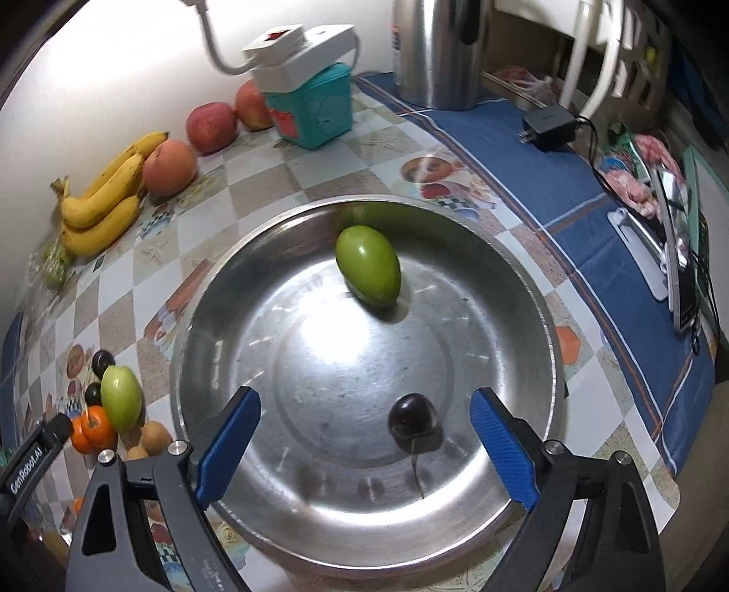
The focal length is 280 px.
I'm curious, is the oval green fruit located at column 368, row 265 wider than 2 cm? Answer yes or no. yes
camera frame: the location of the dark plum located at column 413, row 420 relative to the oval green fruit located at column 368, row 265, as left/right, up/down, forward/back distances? right: 2.3 cm, down: 8.4 cm and back: 2.6 cm
